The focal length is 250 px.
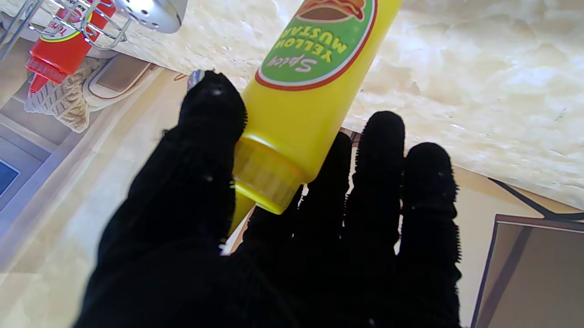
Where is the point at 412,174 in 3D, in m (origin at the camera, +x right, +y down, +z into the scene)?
(0.055, 0.003, 0.111)

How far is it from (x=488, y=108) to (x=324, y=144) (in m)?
0.186

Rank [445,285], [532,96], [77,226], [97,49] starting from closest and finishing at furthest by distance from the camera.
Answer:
1. [445,285]
2. [532,96]
3. [77,226]
4. [97,49]

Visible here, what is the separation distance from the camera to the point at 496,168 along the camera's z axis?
294 mm

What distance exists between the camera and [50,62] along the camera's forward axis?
0.303m

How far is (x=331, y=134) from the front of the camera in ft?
0.370

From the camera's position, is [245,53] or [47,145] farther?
[47,145]

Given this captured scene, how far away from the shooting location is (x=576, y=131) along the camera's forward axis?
187mm

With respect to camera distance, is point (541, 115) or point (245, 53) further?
point (245, 53)

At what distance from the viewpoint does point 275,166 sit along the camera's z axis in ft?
0.329

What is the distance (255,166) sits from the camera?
0.099 meters

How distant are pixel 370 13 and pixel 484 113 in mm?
162

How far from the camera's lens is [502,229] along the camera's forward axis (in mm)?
310

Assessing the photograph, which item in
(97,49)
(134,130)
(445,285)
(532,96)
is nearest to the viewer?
(445,285)

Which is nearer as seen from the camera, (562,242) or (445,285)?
(445,285)

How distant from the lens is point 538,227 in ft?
1.023

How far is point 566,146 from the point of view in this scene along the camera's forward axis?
20.7cm

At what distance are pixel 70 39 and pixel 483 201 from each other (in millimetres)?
565

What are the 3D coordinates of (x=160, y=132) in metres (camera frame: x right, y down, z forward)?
(-0.238, -0.066, 0.459)

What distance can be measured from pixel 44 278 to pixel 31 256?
0.165ft

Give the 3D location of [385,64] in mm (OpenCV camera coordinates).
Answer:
(83, -89, 215)

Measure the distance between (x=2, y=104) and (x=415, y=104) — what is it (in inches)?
31.92

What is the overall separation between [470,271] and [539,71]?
0.252 meters
